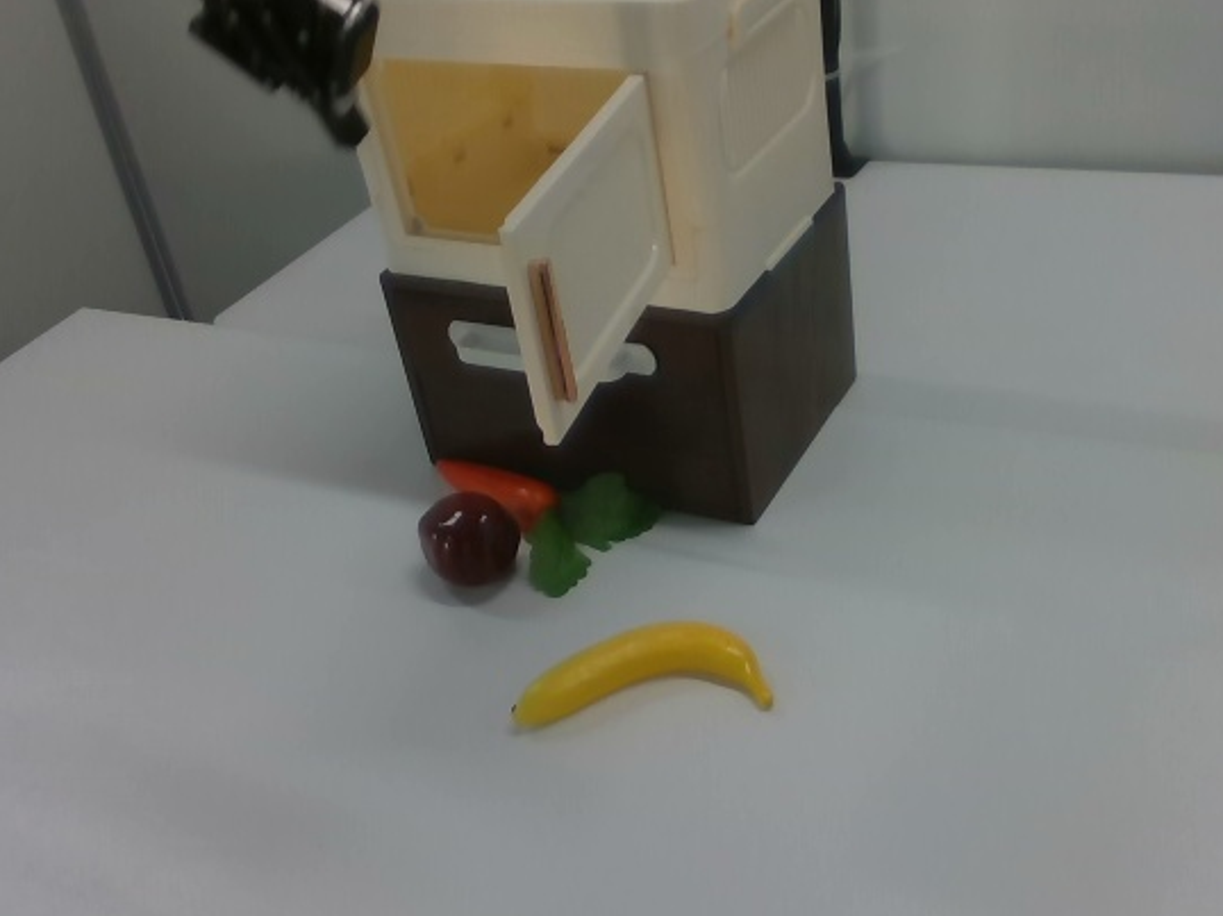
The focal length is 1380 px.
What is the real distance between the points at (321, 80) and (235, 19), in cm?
5.6
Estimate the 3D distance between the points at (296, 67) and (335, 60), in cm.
2.7
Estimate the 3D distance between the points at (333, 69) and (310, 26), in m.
0.027
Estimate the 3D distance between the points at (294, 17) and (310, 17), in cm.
1.0
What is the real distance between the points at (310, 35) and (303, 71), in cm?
2.5
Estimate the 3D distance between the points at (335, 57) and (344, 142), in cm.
7.2
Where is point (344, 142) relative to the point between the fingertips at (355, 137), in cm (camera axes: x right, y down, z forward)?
-0.4, 0.5, -1.1
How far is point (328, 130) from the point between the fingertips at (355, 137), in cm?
1.9
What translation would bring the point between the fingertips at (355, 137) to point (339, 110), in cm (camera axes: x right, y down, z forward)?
-0.3, -1.0, -2.8
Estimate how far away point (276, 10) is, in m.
0.747
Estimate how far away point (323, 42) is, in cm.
78.3
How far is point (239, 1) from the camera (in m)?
0.760
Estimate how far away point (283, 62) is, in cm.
78.6
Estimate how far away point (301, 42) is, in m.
0.767
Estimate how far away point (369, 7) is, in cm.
74.7
